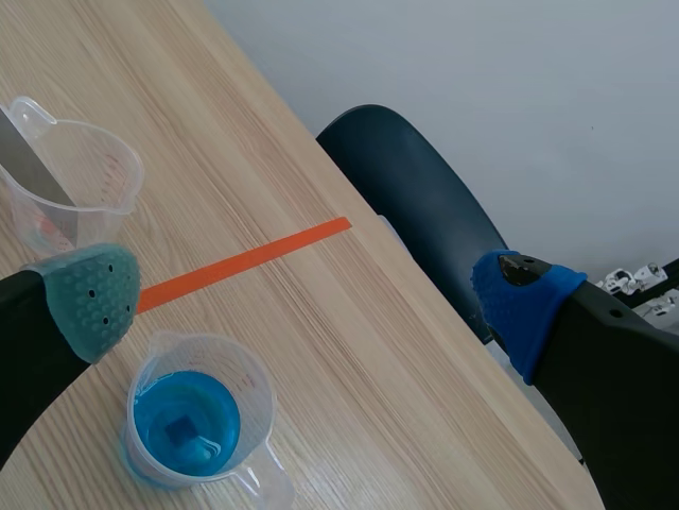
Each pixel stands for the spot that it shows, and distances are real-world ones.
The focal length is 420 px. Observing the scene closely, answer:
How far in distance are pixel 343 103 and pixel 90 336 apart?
3.795 ft

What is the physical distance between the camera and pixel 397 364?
1.570ft

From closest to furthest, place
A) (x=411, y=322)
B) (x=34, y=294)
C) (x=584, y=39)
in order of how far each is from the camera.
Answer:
(x=34, y=294)
(x=411, y=322)
(x=584, y=39)

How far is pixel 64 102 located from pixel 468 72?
966 mm

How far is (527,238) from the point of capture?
1.528m

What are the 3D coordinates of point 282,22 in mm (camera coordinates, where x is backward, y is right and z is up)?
(-1001, -155, 559)

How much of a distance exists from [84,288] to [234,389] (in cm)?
25.5

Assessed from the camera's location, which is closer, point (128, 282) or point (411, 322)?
point (128, 282)

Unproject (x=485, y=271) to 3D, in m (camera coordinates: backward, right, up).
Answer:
(-0.108, 0.036, -0.005)

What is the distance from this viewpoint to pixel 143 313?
36.1 centimetres

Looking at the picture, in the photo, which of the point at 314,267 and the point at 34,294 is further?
the point at 314,267

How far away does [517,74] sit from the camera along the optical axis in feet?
3.602

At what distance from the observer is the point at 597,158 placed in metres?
1.268

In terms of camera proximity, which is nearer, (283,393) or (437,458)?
(283,393)

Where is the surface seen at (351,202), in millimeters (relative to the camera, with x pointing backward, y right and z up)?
(-610, 8, 74)

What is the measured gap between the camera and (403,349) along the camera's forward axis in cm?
49.8

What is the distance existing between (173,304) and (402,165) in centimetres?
43.3

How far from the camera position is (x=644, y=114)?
3.793 ft

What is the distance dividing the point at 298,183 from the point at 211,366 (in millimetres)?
318

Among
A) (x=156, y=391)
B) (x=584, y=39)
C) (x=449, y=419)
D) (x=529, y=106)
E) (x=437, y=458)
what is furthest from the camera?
(x=529, y=106)

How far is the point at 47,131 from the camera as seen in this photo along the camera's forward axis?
0.322 meters

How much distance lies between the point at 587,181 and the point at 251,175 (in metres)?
1.209

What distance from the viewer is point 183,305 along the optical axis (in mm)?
385
